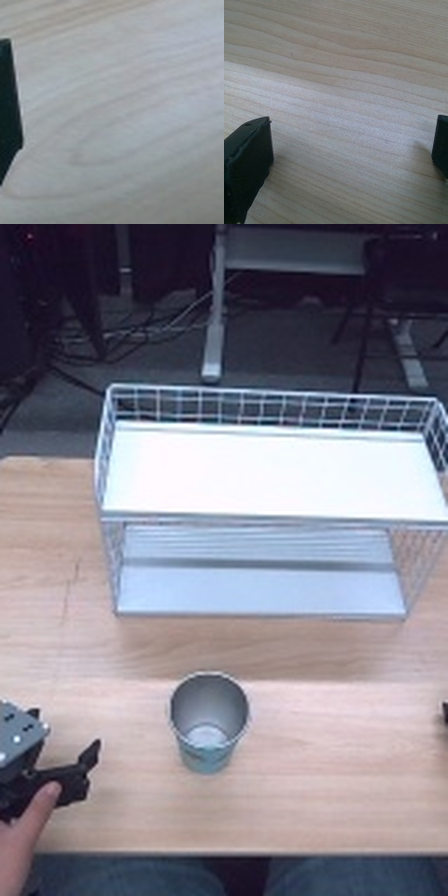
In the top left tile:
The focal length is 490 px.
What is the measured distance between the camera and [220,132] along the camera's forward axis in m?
0.150

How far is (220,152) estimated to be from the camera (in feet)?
0.482

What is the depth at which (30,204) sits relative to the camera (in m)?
0.145

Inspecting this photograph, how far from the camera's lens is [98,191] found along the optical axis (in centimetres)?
14.5

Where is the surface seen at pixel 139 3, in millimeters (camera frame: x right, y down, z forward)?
(10, -40, 179)

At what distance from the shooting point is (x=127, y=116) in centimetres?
15.6

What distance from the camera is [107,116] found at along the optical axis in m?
0.157

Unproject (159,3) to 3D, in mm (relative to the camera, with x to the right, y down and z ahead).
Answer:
(18, -40, 178)

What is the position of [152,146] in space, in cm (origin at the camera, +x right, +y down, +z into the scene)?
(1.3, 1.0, 15.0)

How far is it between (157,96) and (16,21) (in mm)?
59

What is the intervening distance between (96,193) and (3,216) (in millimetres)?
26

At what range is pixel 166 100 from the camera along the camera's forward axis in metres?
0.158

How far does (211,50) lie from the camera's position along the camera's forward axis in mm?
166

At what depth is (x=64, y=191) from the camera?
0.146 meters

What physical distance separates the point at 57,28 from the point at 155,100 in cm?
4.6
